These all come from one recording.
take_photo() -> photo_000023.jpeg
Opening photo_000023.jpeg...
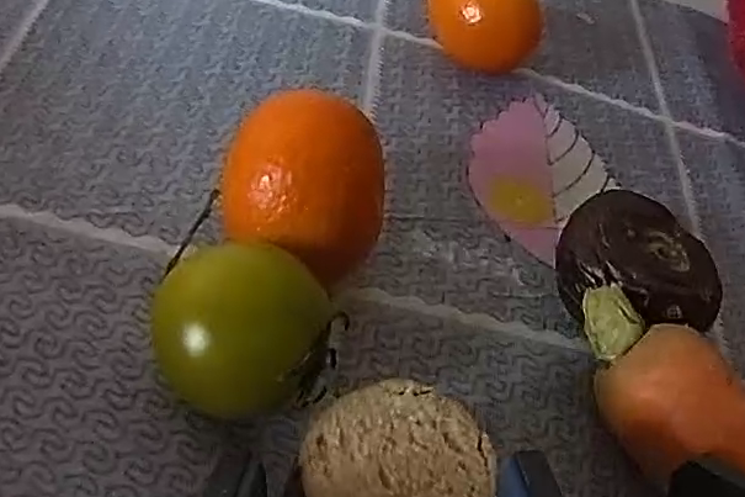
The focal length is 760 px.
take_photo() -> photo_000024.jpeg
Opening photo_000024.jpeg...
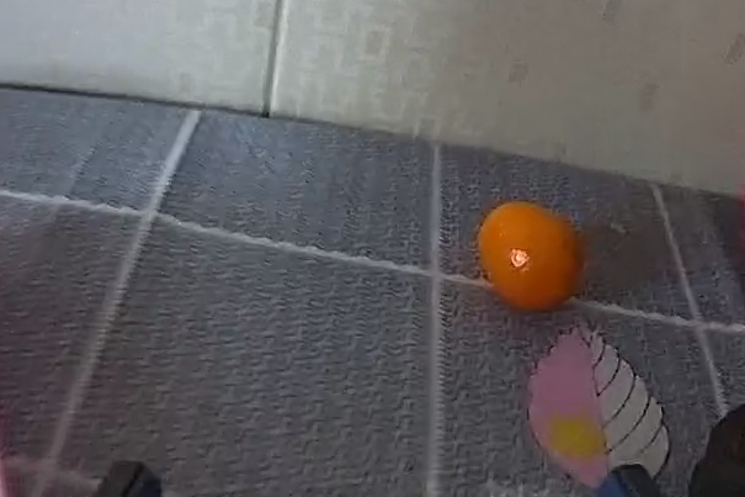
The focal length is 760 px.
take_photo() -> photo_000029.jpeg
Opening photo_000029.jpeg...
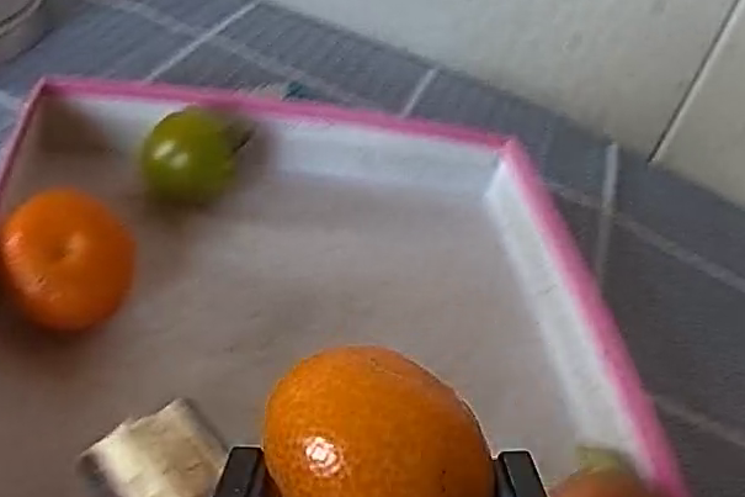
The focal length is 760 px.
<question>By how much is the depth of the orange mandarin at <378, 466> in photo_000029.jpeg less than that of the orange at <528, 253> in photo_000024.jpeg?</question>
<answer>141 millimeters.</answer>
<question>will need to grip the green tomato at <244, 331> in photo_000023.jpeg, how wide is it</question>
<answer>About 33 millimeters.</answer>
